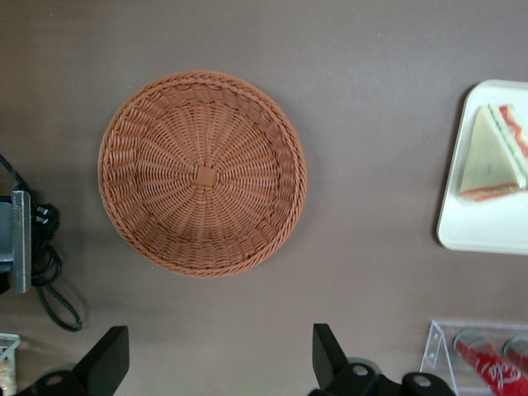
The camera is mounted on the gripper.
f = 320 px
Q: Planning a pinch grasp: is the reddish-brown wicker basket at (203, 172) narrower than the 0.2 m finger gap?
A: no
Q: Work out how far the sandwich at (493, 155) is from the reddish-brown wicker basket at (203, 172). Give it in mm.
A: 417
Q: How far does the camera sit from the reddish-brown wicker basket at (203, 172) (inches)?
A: 19.2
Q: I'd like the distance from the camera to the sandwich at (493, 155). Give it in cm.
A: 44.5
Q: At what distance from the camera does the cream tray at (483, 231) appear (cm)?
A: 53.0
